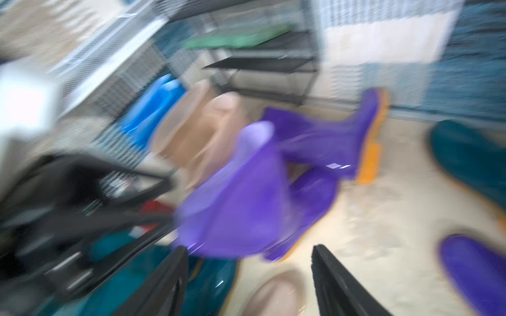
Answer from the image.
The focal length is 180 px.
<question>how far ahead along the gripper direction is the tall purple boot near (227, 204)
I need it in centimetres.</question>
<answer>9.9 cm.</answer>
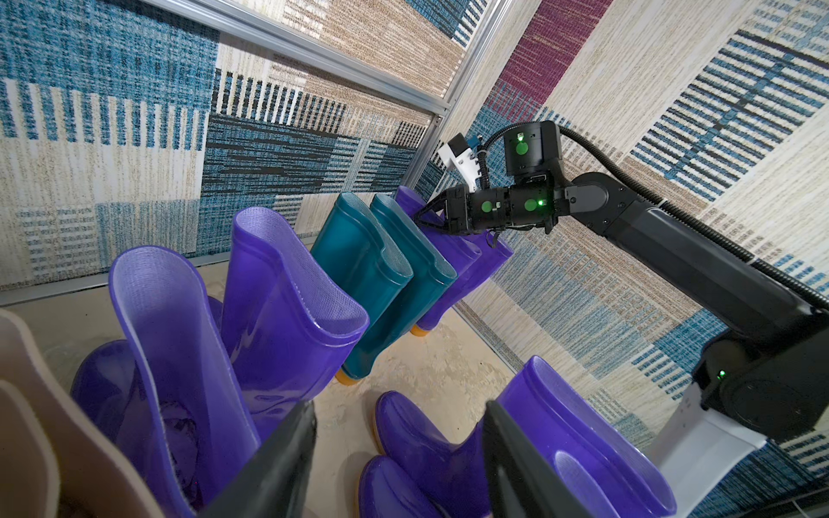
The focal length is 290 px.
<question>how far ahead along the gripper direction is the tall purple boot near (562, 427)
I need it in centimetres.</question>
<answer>12.8 cm.</answer>
